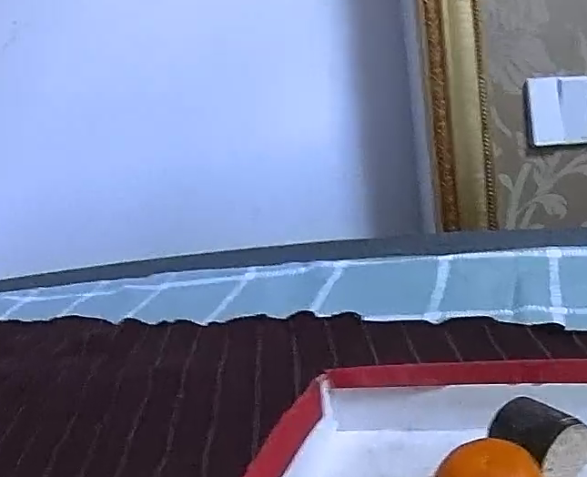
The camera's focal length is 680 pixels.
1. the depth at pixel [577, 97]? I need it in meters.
0.834
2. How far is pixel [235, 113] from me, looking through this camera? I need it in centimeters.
94.6
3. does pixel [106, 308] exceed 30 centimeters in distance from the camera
yes
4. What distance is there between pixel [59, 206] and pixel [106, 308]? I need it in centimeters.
40.3
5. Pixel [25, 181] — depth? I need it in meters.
0.968
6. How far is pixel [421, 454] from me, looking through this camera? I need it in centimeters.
30.1
